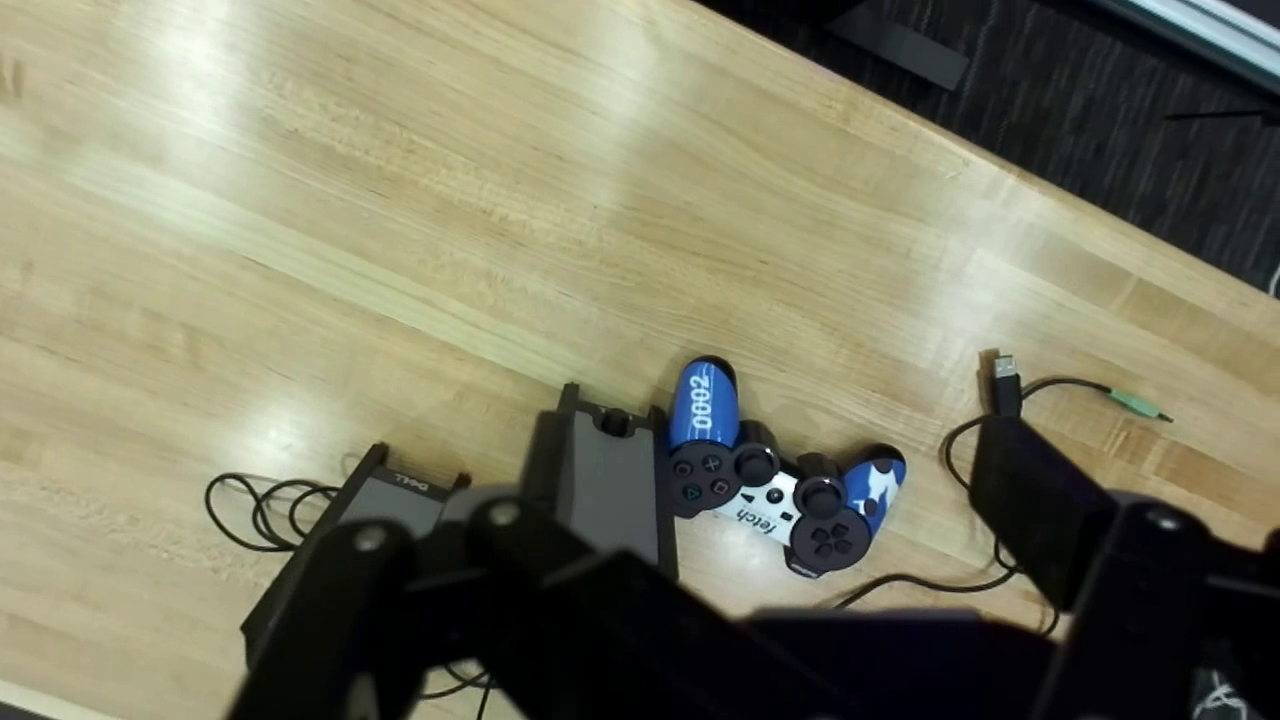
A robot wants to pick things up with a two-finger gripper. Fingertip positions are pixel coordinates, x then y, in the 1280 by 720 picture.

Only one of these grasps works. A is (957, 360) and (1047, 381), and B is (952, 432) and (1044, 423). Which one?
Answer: A

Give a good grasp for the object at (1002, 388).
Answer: [[970, 381], [1029, 369]]

